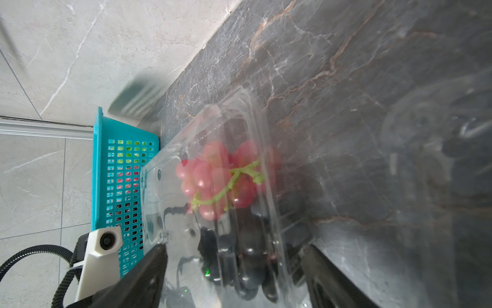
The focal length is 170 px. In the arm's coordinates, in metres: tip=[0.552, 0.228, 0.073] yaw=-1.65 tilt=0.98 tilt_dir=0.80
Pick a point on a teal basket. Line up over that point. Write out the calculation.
Teal basket: pixel (125, 145)
Where the gripper would land: (293, 231)
Offset right in the image ~ -0.288 m
Offset up in the image ~ 0.084 m
Image right, in the arm's axes = (cos(yaw), sin(yaw)) = (cos(-1.65), sin(-1.65)) = (-0.079, -0.997)
Image up, in the arm's axes = (-sin(yaw), cos(yaw)) = (0.997, -0.079)
Move = offset right * image right + offset up * image up = -0.288 * (-0.079, -0.997) + 0.084 * (0.997, -0.079) = (0.106, 0.281) m
New position = tip + move = (0.552, 0.228) + (0.106, 0.281) = (0.658, 0.509) m
Distance to move = sqrt(0.106**2 + 0.281**2) = 0.300 m
Lined up before the move (within 0.02 m)? 0.300 >= 0.02, so no
